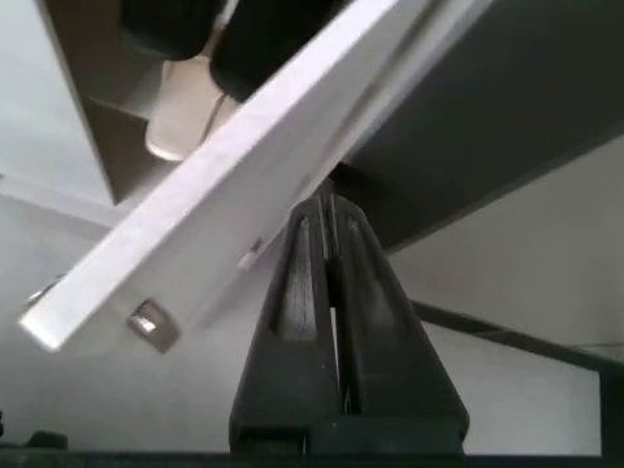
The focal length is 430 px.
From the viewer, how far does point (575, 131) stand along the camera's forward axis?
38.0 centimetres

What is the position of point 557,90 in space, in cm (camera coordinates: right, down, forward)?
(23.7, -13.9, 41.6)

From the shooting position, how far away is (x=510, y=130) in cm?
47.5

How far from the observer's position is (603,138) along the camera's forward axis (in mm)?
352

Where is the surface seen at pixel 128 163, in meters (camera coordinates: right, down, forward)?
(-0.365, -0.141, 0.824)

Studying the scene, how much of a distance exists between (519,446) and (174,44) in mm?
1264

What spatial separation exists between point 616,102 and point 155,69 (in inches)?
22.26

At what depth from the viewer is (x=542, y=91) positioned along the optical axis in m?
0.434

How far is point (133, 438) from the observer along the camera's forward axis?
0.881 meters

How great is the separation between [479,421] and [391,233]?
0.721 m

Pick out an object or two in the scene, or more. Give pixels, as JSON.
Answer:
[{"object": "door panel", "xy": [271, 155]}, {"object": "handle", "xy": [148, 319]}]

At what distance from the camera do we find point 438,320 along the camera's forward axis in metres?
1.087

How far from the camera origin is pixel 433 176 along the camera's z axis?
0.618 m

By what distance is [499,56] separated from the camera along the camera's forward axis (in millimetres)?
523

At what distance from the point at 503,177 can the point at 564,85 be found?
104mm
